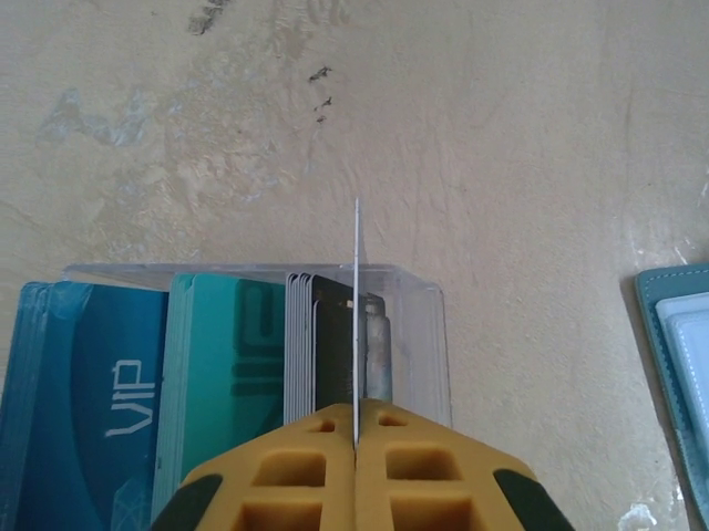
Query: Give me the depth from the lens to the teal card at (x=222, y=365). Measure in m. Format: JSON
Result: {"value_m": 0.127}
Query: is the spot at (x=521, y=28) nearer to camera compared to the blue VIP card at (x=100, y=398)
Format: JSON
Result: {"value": false}
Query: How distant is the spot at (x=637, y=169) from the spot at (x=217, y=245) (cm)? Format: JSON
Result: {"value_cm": 18.4}
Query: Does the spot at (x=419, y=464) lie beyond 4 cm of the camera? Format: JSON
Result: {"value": true}
